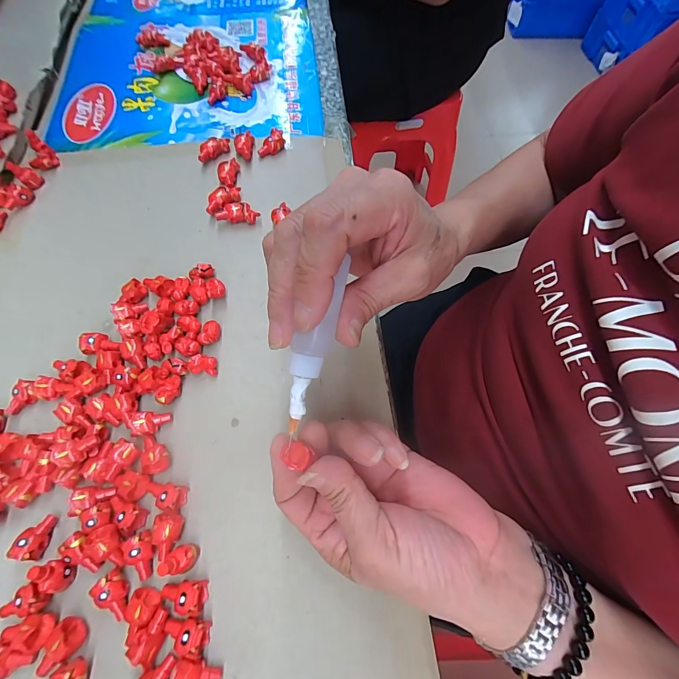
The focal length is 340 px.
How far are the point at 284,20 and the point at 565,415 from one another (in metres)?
0.557

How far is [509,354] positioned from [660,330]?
9.3 cm

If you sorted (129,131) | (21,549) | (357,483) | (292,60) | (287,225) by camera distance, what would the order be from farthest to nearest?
(292,60), (129,131), (21,549), (357,483), (287,225)

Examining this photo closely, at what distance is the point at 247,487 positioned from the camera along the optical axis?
0.764 ft

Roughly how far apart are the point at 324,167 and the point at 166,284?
20.1 centimetres

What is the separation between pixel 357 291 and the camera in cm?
16.9

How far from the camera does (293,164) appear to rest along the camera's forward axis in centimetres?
35.4

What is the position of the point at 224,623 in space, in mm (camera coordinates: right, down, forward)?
(-67, 165, 200)

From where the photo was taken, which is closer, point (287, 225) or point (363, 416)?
point (287, 225)

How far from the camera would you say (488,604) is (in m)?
0.167

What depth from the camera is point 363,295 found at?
170 millimetres

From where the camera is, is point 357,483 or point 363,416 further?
point 363,416

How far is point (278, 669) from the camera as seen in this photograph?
19.3cm

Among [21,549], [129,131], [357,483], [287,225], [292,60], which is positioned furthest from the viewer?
[292,60]

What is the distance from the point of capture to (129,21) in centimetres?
44.8

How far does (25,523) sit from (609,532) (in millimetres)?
342

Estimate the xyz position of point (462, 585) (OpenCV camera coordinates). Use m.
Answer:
(0.058, 0.116, 0.162)

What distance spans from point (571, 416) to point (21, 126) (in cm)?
53.9

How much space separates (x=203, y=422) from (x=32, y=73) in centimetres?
45.3

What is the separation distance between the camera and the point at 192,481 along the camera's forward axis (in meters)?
0.234

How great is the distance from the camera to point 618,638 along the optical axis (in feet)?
0.595

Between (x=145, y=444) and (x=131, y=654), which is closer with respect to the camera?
(x=131, y=654)

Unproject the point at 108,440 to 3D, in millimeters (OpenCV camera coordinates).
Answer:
(-160, 70, 240)
